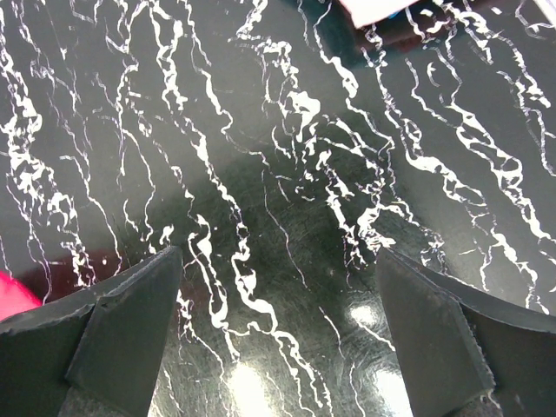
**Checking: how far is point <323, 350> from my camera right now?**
33.1 cm

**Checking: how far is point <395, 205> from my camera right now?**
34.1 cm

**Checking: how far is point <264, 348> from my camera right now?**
34.0 cm

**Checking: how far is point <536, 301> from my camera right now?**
30.7 cm

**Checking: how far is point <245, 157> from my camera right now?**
37.5 cm

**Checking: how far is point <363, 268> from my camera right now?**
33.7 cm

